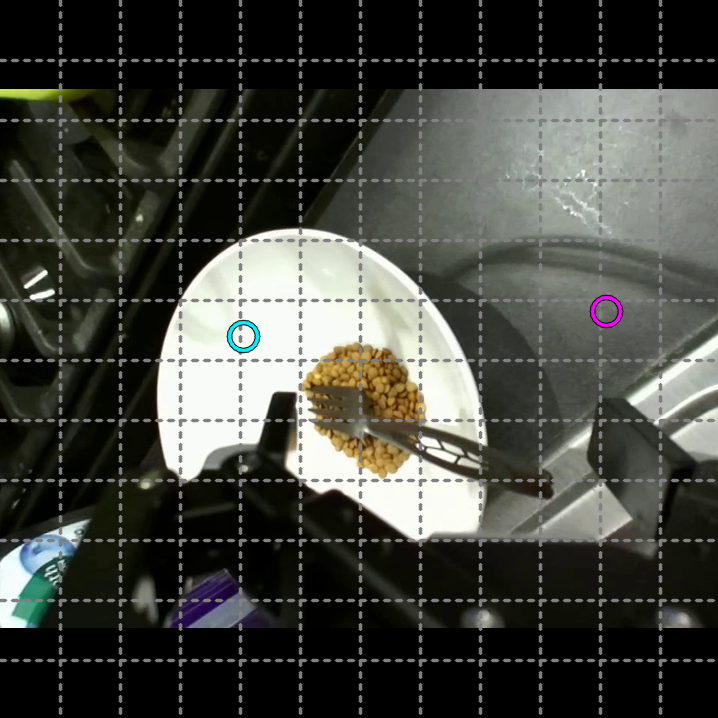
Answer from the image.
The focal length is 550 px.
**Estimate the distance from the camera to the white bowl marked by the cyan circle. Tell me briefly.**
Approximately 28 centimeters.

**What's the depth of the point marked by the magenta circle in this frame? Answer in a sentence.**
The depth is 24 centimeters.

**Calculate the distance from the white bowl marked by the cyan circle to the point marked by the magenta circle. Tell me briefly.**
Best guess: 17 centimeters.

